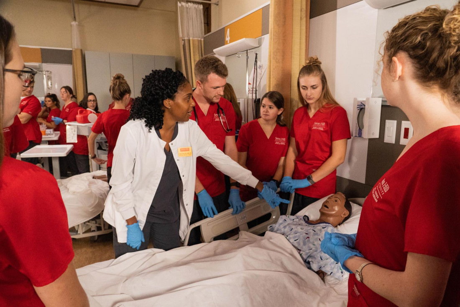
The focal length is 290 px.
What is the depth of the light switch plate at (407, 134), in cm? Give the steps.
Endpoints: (407, 120), (405, 145)
True size ≈ 16.6 cm
Size in pixels = sqrt((407 - 405)^2 + (145 - 120)^2) = 25 px
Depth = focal length * true size / size in pixels = 290 * 16.6 / 25 = 192.6 cm
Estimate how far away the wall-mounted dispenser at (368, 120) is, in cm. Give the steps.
Endpoints: (367, 97), (367, 138)
True size ≈ 31.2 cm
Size in pixels = 138 - 97 = 41 px
Depth = focal length * true size / size in pixels = 290 * 31.2 / 41 = 220.7 cm
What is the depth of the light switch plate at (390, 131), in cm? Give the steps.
Endpoints: (391, 120), (389, 143)
True size ≈ 16.8 cm
Size in pixels = sqrt((391 - 389)^2 + (143 - 120)^2) = 23 px
Depth = focal length * true size / size in pixels = 290 * 16.8 / 23 = 211.8 cm
